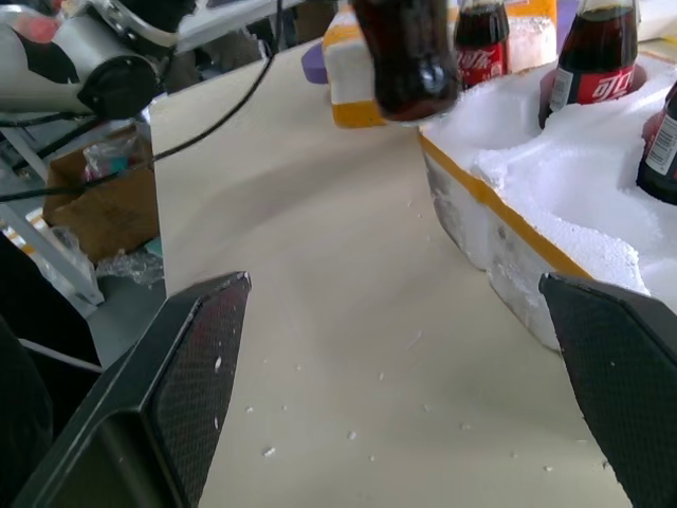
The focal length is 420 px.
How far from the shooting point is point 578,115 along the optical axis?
264 mm

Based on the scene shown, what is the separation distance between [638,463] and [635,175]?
9.19 inches

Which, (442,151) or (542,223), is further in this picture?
(442,151)

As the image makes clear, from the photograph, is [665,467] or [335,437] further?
[335,437]

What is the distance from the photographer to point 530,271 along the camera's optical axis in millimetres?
233

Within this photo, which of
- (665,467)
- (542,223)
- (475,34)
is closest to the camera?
(665,467)

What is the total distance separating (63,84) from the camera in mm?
344

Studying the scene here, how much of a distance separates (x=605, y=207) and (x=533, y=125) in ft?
0.294

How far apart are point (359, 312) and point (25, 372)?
24.3 cm

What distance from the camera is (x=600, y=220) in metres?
0.237

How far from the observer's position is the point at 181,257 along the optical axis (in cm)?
41.9

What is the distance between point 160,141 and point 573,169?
1.793 feet

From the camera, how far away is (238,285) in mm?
95

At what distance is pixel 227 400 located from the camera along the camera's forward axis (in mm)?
85

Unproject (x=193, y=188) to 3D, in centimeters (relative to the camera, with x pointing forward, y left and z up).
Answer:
(50.2, 16.9, 7.8)

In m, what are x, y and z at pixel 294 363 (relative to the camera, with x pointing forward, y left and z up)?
(0.302, 0.028, -0.080)

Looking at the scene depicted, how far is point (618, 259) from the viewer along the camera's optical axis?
0.611 feet

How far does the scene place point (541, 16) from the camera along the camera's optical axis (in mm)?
397

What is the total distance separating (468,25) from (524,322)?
0.250 meters

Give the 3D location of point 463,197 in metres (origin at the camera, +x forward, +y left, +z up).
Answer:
(0.274, -0.087, 0.037)

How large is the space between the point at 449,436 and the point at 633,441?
0.625 feet

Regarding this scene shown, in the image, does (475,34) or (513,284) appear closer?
(513,284)

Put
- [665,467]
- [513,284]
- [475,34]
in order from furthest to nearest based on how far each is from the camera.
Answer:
[475,34]
[513,284]
[665,467]
